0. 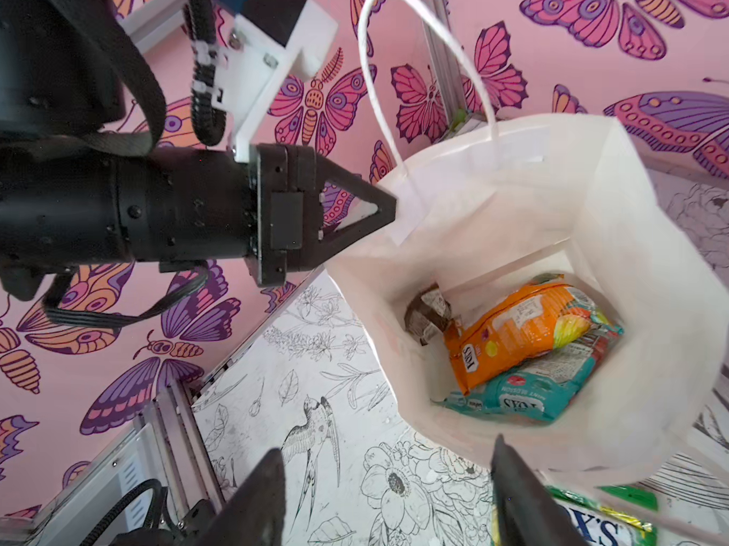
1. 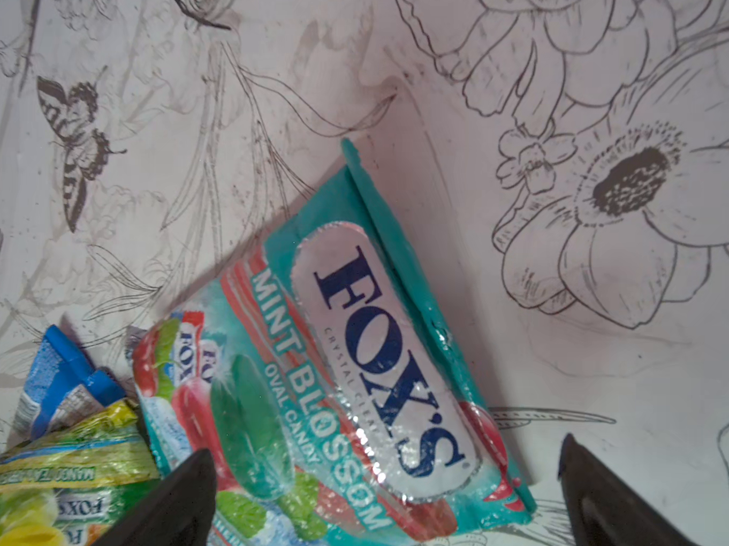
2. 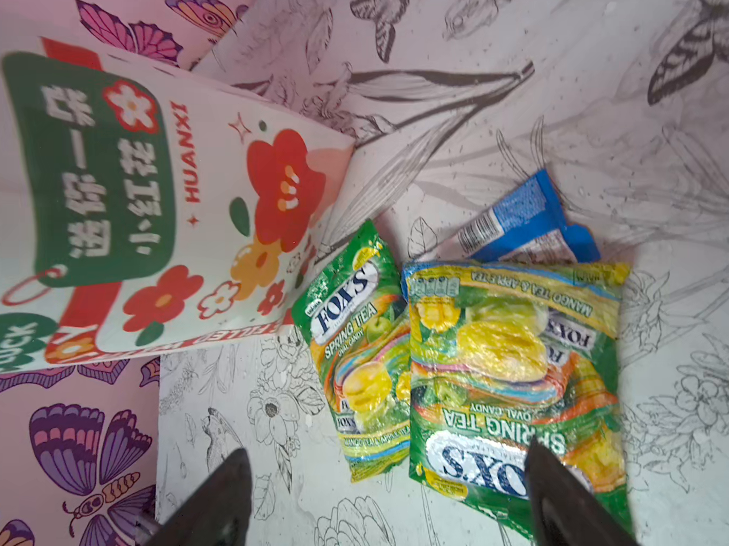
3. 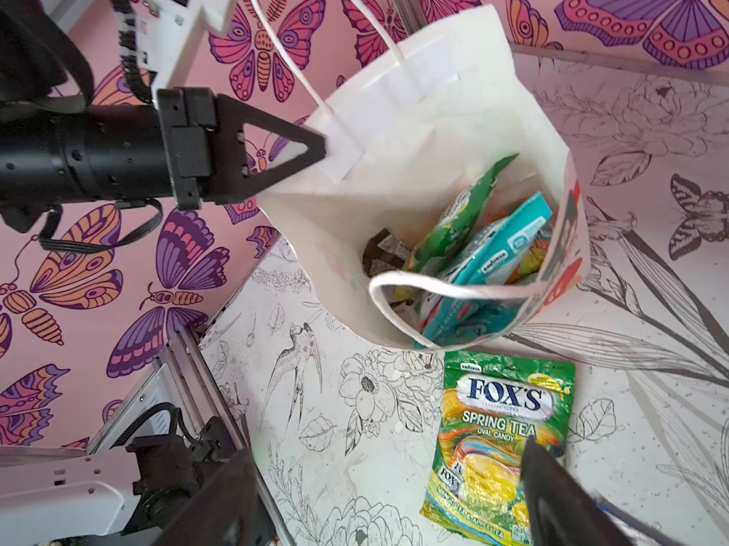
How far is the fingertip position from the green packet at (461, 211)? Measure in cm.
About 24.8 centimetres.
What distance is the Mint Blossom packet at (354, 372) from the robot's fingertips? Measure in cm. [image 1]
About 3.4 centimetres.
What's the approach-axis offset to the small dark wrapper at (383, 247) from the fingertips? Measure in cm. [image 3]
About 31.1 centimetres.
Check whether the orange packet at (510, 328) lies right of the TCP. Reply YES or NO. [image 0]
YES.
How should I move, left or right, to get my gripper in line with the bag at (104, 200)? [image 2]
Left.
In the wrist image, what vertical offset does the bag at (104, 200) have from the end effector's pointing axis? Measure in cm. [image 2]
3.9 centimetres up.
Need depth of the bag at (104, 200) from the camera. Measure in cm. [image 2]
About 15.8 centimetres.
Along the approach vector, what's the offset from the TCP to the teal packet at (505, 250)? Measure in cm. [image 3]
About 17.5 centimetres.
